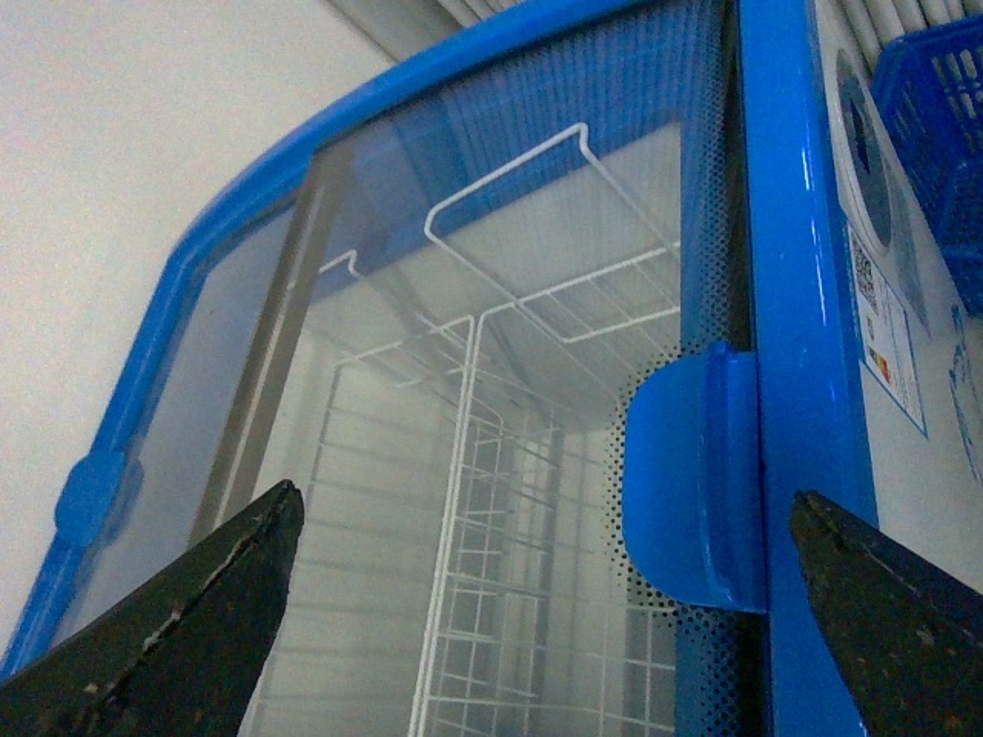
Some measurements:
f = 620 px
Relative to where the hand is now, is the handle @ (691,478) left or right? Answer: right
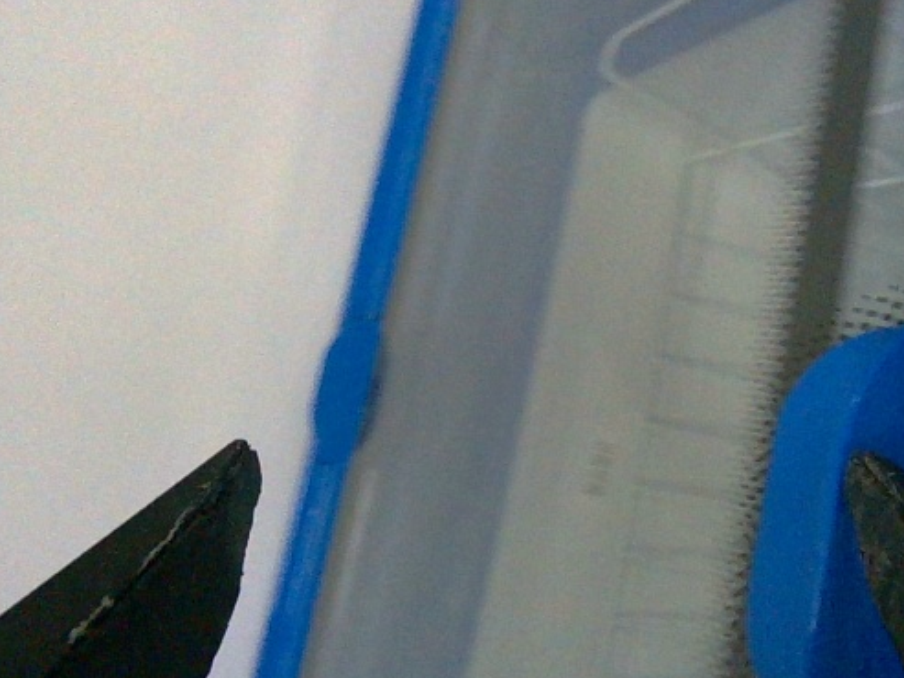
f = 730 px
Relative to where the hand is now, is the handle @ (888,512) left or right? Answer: right
